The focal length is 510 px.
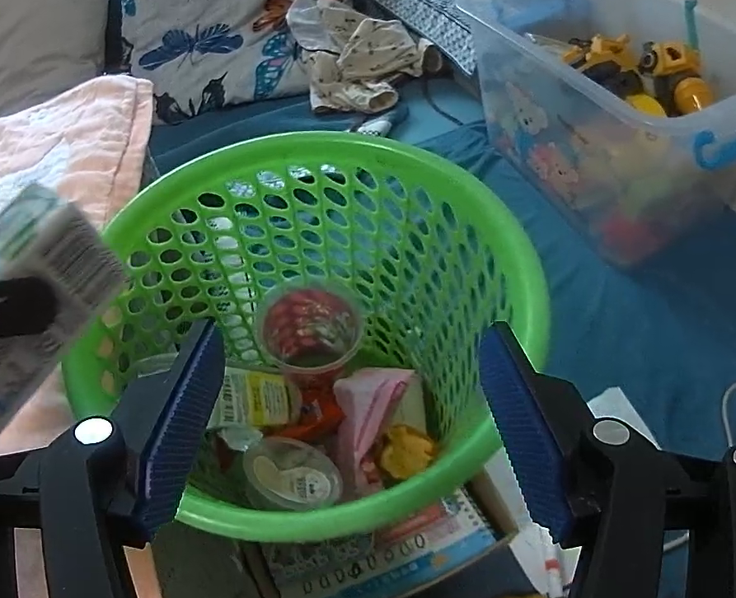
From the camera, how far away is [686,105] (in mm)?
519

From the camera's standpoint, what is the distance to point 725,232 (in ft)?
1.979

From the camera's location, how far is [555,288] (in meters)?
0.604

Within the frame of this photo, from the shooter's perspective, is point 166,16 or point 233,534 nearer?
point 233,534

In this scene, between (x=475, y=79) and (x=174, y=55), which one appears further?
(x=174, y=55)

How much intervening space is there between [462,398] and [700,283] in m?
0.419

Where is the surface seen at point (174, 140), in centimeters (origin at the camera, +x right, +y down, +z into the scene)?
(-40.7, -32.1, 97.0)

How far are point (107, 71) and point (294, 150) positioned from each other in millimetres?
1052

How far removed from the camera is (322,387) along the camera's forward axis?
1.237 ft

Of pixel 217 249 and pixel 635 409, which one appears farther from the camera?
pixel 635 409

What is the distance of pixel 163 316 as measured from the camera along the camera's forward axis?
1.103ft

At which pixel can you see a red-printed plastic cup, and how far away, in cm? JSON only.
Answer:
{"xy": [311, 329], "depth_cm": 44.6}

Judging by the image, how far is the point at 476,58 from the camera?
70.6cm

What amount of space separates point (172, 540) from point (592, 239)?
0.592m

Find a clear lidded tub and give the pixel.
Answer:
(290, 474)

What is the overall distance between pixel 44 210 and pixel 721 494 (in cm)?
20.3

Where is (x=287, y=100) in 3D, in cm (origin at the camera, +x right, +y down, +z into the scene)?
(-17.1, -41.5, 100.6)

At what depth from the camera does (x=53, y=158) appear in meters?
0.418

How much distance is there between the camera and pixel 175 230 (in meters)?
0.329
